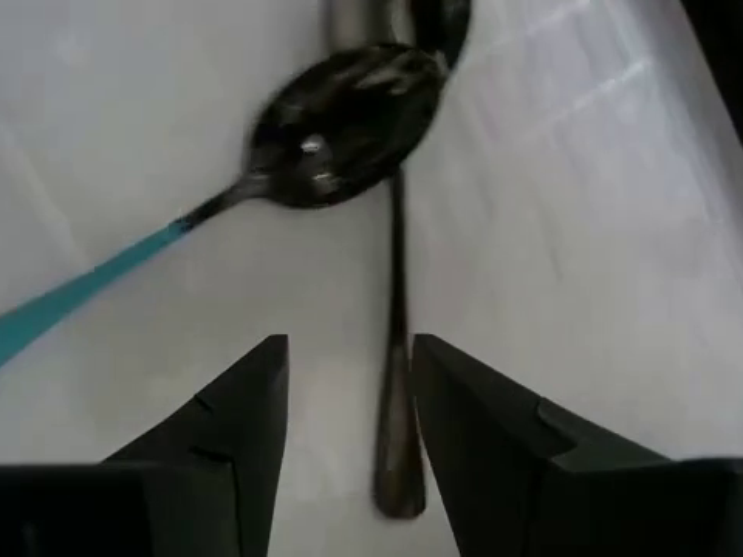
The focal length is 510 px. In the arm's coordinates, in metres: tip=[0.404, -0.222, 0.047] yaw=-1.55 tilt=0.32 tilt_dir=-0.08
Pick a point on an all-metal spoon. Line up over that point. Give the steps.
All-metal spoon: at (398, 356)
Going straight down, the gripper lands at: (347, 331)
Offset right in the image ≈ 0.017 m
Offset up in the image ≈ -0.008 m
Image right, in the arm's axes = (cos(yaw), sin(yaw)) = (cos(-1.55), sin(-1.55)) = (0.021, -1.000)
Image up, in the arm's axes = (-sin(yaw), cos(yaw)) = (1.000, 0.021)
Move = offset right × image right + offset up × image up = 0.017 × (0.021, -1.000) + (-0.008) × (1.000, 0.021) = (-0.008, -0.017) m
Target = tip + move = (0.404, -0.222) + (-0.008, -0.017) = (0.396, -0.239) m
Distance to move = √((-0.008)² + (-0.017)²) = 0.019 m
Lined up to begin with (within 0.02 m)? 0.019 < 0.02, so yes
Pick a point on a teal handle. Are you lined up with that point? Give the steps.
Teal handle: at (51, 305)
Going straight down, the gripper lands at: (347, 331)
Offset right in the image ≈ -0.086 m
Offset up in the image ≈ 0.009 m
Image right, in the arm's axes = (cos(yaw), sin(yaw)) = (cos(-1.55), sin(-1.55)) = (0.021, -1.000)
Image up, in the arm's axes = (-sin(yaw), cos(yaw)) = (1.000, 0.021)
Move = offset right × image right + offset up × image up = -0.086 × (0.021, -1.000) + 0.009 × (1.000, 0.021) = (0.007, 0.086) m
Target = tip + move = (0.404, -0.222) + (0.007, 0.086) = (0.411, -0.136) m
Distance to move = √(0.007² + 0.086²) = 0.086 m
Lined up (within 0.02 m)? 0.086 ≥ 0.02, so no
